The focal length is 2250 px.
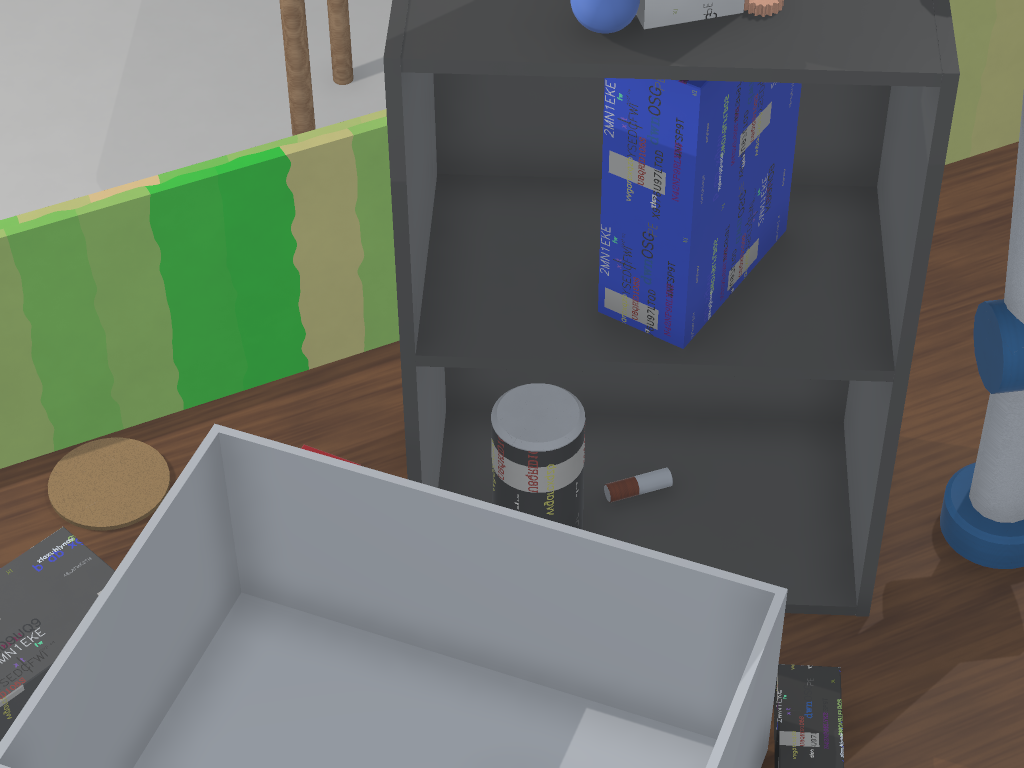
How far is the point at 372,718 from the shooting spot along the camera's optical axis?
1.54 metres

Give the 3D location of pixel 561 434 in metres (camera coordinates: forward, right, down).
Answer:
(1.556, 0.034, 0.035)

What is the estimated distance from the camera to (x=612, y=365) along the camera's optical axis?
1.45 metres

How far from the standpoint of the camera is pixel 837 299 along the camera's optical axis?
1.48 meters

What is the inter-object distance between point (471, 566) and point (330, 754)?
162mm

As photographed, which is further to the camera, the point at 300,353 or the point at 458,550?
the point at 300,353

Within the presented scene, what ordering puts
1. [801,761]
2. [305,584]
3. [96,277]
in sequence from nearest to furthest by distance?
[801,761] → [305,584] → [96,277]

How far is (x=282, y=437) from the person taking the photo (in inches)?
68.41

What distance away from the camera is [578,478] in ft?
5.23

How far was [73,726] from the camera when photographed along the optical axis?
140.6cm

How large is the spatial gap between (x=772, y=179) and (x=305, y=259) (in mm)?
510

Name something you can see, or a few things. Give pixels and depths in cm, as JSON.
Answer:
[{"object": "box", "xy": [689, 195], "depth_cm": 136.1}, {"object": "battery", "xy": [638, 485], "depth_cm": 167.0}]

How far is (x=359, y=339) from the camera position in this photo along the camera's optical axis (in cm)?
193.5

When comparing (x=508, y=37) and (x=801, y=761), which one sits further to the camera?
(x=801, y=761)

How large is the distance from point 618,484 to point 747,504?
0.320 feet

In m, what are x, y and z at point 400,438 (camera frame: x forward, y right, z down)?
(1.736, -0.086, 0.042)

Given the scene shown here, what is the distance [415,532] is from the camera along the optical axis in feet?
4.92

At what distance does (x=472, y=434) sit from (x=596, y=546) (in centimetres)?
30.5
